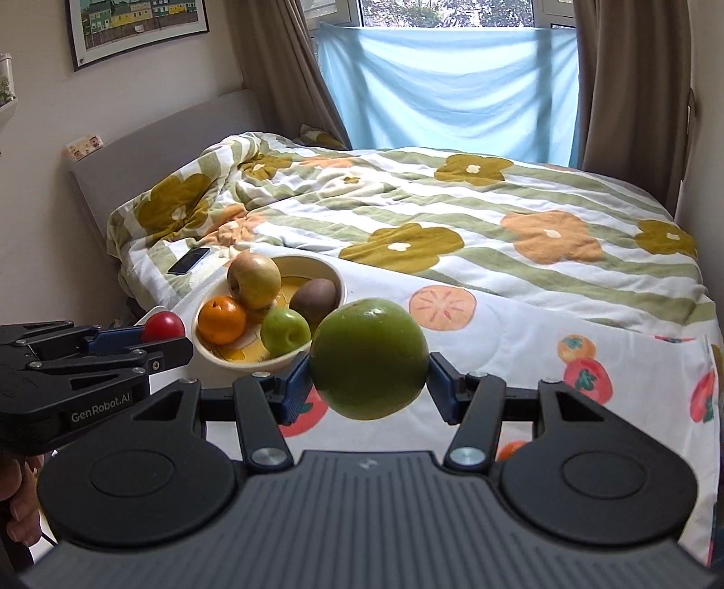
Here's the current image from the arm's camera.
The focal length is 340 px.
Which of the bowl at x=340, y=279 or point x=585, y=186 is the shorter distance from the camera?
Answer:
the bowl at x=340, y=279
Find the distance between the dark phone at x=189, y=261 and the camera.
Answer:
92.7cm
How much farther than the small green apple at x=286, y=332 is point x=409, y=180 from the camera?
Answer:
84.2cm
I want the one farther from the camera, the red tomato at x=163, y=327 or point x=142, y=33.
Answer:
point x=142, y=33
camera to the large green fruit at x=369, y=359 longer than camera to point x=364, y=194? Answer yes or no.
Answer:
no
From this vantage point, how far off is the floral duvet at x=453, y=218?
Answer:
90.0cm
